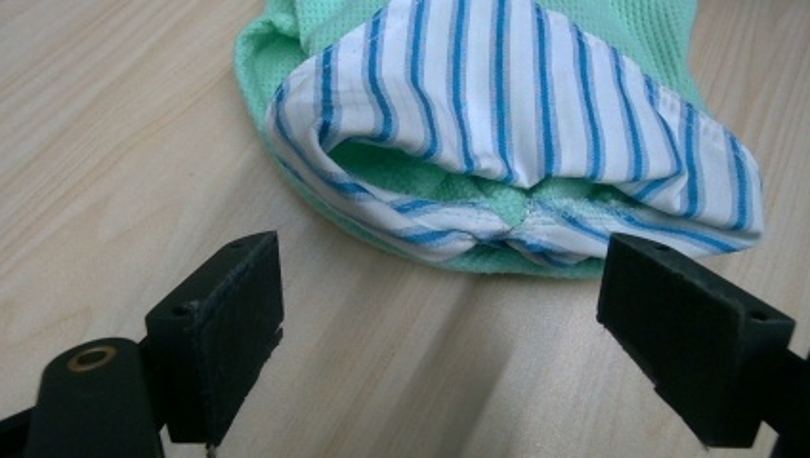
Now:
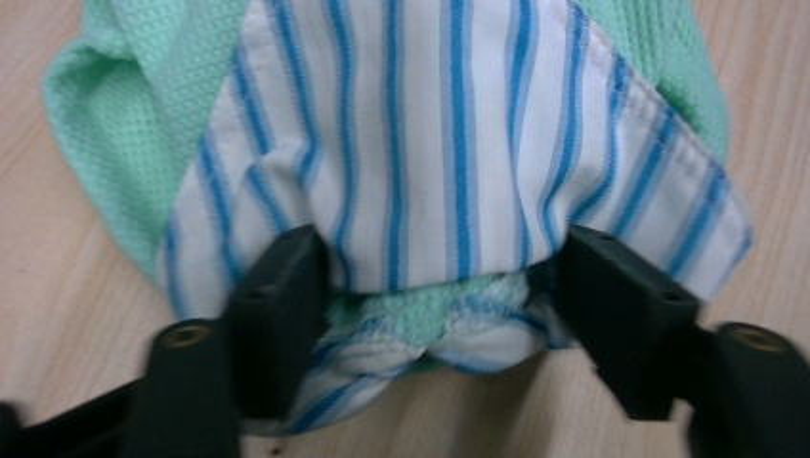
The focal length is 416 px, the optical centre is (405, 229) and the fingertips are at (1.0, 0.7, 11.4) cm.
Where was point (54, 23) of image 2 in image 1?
[237, 16]
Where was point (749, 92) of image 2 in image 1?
[740, 130]
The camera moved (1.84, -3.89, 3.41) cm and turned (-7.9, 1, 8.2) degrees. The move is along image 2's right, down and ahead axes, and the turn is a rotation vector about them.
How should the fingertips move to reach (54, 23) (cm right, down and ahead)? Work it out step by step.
In image 1: (237, 16)
Lens distortion: small
Without the rotation = (237, 16) rotated by (7.9, -1, -8.2) degrees = (179, -34)
Shift in x = 179 - 54 = 125 px
Pixels from centre = 179 - 405 = -226 px
Depth = (focal length * move right - pixels from centre * move ahead) / shift = (416 * 1.84 - (-226) * 3.41) / 125 = (765.44 - (-770.66)) / 125 = 1536.1 / 125 = 12.3 cm
Right of the camera = (x - centre x) * depth / focal length = (54 - 405) * 12.3 / 416 = -10.4 cm
Down from the camera = (y - centre y) * depth / focal length = (23 - 229) * 12.3 / 416 = -6.1 cm
Offset = (right, down, depth) - fingertips = (-10.4, -6.1, 12.3) - (1.0, 0.7, 11.4) = (-11.4, -6.8, 0.9) cm
Would closing now pinch that exact spot? no
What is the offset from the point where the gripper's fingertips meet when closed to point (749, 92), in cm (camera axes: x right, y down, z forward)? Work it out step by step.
In image 1: (740, 130)
Lens distortion: small
Without the rotation = (740, 130) rotated by (7.9, -1, -8.2) degrees = (723, 20)
Shift in y = 20 - 92 = -72 px
Pixels from centre = 20 - 229 = -209 px
Depth = (focal length * move down - pixels from centre * move ahead) / shift = (416 * (-3.89) - (-209) * 3.41) / (-72) = (-1618.24 - (-712.69)) / (-72) = -905.55 / (-72) = 12.6 cm
Right of the camera ≈ 10.6 cm
Down from the camera ≈ -4.2 cm
Offset = (right, down, depth) - fingertips = (10.6, -4.2, 12.6) - (1.0, 0.7, 11.4) = (9.6, -4.9, 1.2) cm
Would closing now pinch that exact spot? no
